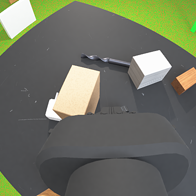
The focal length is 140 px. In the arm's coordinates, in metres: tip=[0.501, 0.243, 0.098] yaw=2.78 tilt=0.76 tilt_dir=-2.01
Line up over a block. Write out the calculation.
Block: at (148, 68)
Spot straight below the gripper: (107, 126)
Gap right in the image: about 0.071 m
Gap up in the image: about 0.087 m
Image right, in the arm's axes = (cos(yaw), sin(yaw)) = (cos(2.78), sin(2.78)) = (-0.935, 0.354)
Image up, in the arm's axes = (-sin(yaw), cos(yaw)) = (-0.354, -0.935)
Move = gap right * image right + gap up * image up = 0.071 * (-0.935, 0.354) + 0.087 * (-0.354, -0.935) = (-0.097, -0.056) m
Target = tip + move = (0.501, 0.243) + (-0.097, -0.056) = (0.404, 0.187) m
Length of the move = sqrt((-0.097)^2 + (-0.056)^2) = 0.112 m
Lined up already (within 0.02 m)? 0.112 >= 0.02, so no
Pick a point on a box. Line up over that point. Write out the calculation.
Box: at (78, 92)
Spot straight below the gripper: (107, 126)
Gap right in the image: about -0.040 m
Gap up in the image: about 0.022 m
Image right, in the arm's axes = (cos(yaw), sin(yaw)) = (cos(2.78), sin(2.78)) = (-0.935, 0.354)
Image up, in the arm's axes = (-sin(yaw), cos(yaw)) = (-0.354, -0.935)
Move = gap right * image right + gap up * image up = -0.040 * (-0.935, 0.354) + 0.022 * (-0.354, -0.935) = (0.030, -0.035) m
Target = tip + move = (0.501, 0.243) + (0.030, -0.035) = (0.531, 0.208) m
Length of the move = sqrt(0.030^2 + (-0.035)^2) = 0.046 m
Lined up already (within 0.02 m)? 0.046 >= 0.02, so no
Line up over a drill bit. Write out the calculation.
Drill bit: at (107, 60)
Spot straight below the gripper: (107, 126)
Gap right in the image: about 0.004 m
Gap up in the image: about 0.137 m
Image right, in the arm's axes = (cos(yaw), sin(yaw)) = (cos(2.78), sin(2.78)) = (-0.935, 0.354)
Image up, in the arm's axes = (-sin(yaw), cos(yaw)) = (-0.354, -0.935)
Move = gap right * image right + gap up * image up = 0.004 * (-0.935, 0.354) + 0.137 * (-0.354, -0.935) = (-0.052, -0.127) m
Target = tip + move = (0.501, 0.243) + (-0.052, -0.127) = (0.449, 0.116) m
Length of the move = sqrt((-0.052)^2 + (-0.127)^2) = 0.137 m
Lined up already (within 0.02 m)? 0.137 >= 0.02, so no
